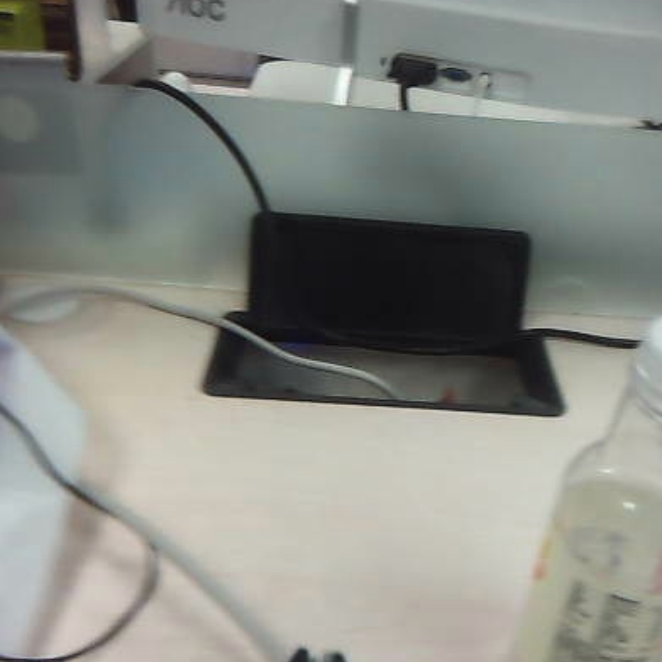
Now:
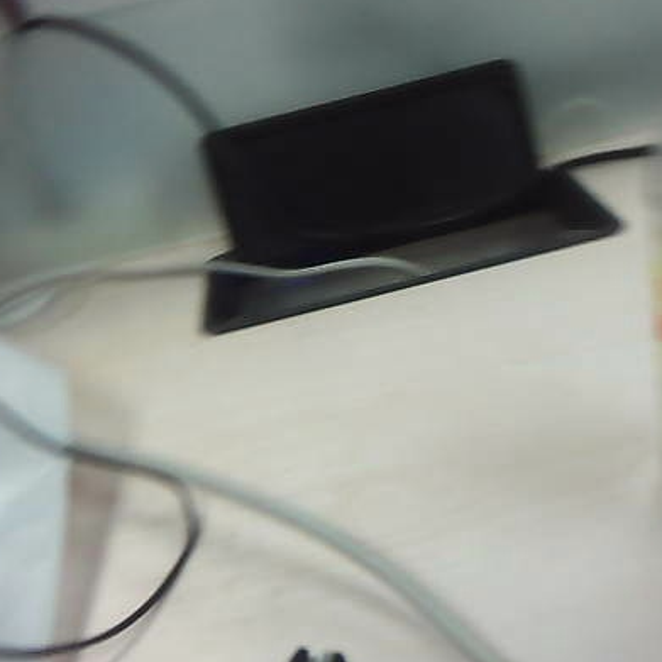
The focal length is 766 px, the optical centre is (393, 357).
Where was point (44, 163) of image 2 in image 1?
[109, 190]
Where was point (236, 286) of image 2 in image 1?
[239, 348]
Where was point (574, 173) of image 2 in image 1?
[546, 342]
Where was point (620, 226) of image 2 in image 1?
[562, 410]
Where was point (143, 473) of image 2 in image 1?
[120, 521]
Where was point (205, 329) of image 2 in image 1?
[203, 386]
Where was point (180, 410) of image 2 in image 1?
[164, 463]
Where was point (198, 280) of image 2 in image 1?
[210, 332]
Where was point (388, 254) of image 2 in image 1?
[374, 369]
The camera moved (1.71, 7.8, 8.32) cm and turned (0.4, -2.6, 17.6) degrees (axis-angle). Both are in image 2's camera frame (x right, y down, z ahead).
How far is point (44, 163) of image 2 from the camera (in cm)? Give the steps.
Same point in image 1: (109, 190)
Lens distortion: small
Corrected for the turn = (109, 190) rotated by (-0.4, 2.6, -17.6) degrees = (112, 285)
Disparity in y = 285 - 163 = 122 px
Pixels from centre = 285 - 357 = -72 px
Depth = (focal length · move down - pixels from centre · move ahead) / disparity = (766 · 7.8 - (-72) · 8.32) / 122 = (5974.8 - (-599.04)) / 122 = 6573.84 / 122 = 53.9 cm
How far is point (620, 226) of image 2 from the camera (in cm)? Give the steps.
Same point in image 1: (562, 410)
Lens distortion: small
Corrected for the turn = (562, 410) rotated by (-0.4, 2.6, -17.6) degrees = (607, 356)
Disparity in y = 356 - 226 = 130 px
Pixels from centre = 356 - 357 = -1 px
Depth = (focal length · move down - pixels from centre · move ahead) / disparity = (766 · 7.8 - (-1) · 8.32) / 130 = (5974.8 - (-8.32)) / 130 = 5983.12 / 130 = 46.0 cm
